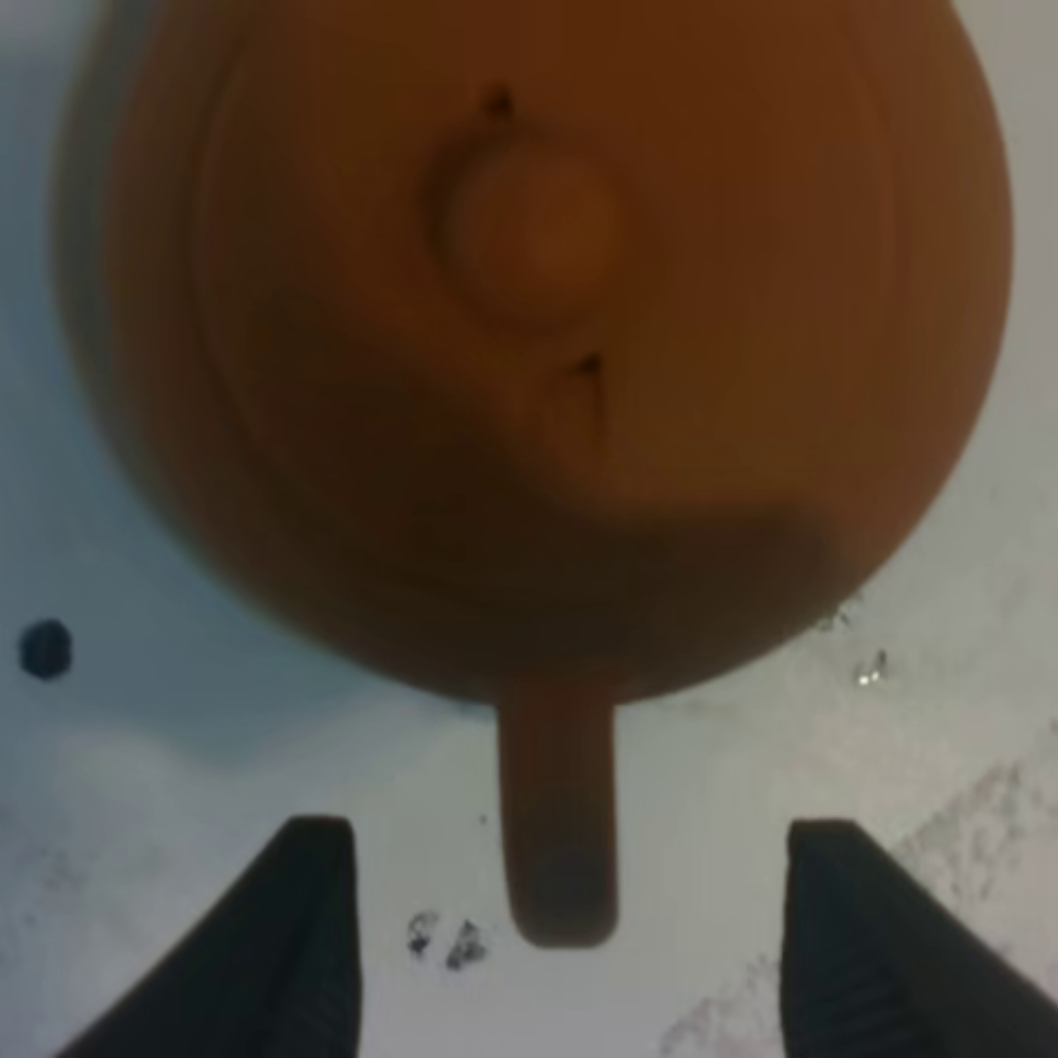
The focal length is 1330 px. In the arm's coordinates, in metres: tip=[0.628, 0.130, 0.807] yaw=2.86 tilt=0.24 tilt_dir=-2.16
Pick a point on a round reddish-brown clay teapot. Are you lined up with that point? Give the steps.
Round reddish-brown clay teapot: at (558, 331)
Where the gripper would land: (584, 862)
Error right in the image ≈ -0.004 m
Error up in the image ≈ 0.049 m
Image right, in the arm's axes = (cos(yaw), sin(yaw)) = (cos(2.86), sin(2.86)) = (-0.961, 0.278)
Image up, in the arm's axes = (-sin(yaw), cos(yaw)) = (-0.278, -0.961)
Move = error right · image right + error up · image up = -0.004 · (-0.961, 0.278) + 0.049 · (-0.278, -0.961) = (-0.010, -0.048) m
Goal = tip + move = (0.628, 0.130) + (-0.010, -0.048) = (0.618, 0.082) m
Length of the move = √((-0.010)² + (-0.048)²) = 0.049 m
Lined up (within 0.02 m)? 0.049 ≥ 0.02, so no
